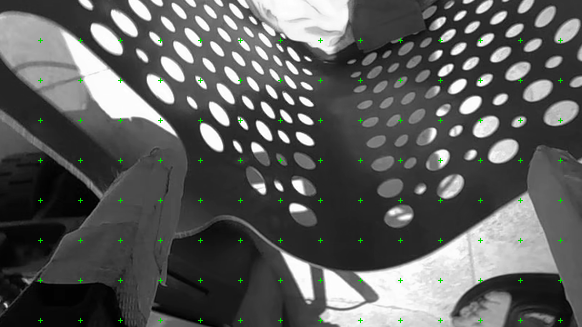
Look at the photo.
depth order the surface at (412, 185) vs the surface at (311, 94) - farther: The surface at (311, 94).
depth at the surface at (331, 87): 45.3 cm.
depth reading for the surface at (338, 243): 29.7 cm.
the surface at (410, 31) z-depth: 43.2 cm.
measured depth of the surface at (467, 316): 68.4 cm.
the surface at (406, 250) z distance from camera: 28.5 cm.
